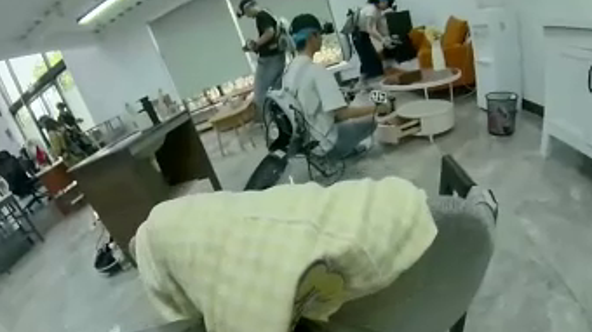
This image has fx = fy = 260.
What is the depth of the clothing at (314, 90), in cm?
153.8
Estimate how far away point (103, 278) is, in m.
1.69
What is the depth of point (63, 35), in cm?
364.4
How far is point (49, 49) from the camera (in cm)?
347.6
